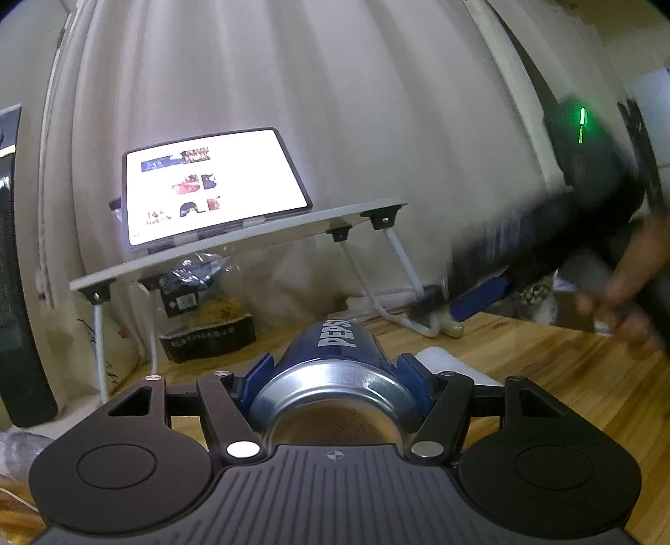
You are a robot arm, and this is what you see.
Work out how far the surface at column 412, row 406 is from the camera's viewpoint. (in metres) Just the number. 0.093
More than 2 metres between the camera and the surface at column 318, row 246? Nope
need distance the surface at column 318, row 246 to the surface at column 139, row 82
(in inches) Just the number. 27.2
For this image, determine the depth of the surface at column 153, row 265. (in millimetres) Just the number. 329
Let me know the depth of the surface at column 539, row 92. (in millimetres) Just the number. 988
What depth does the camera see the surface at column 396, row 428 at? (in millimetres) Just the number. 87
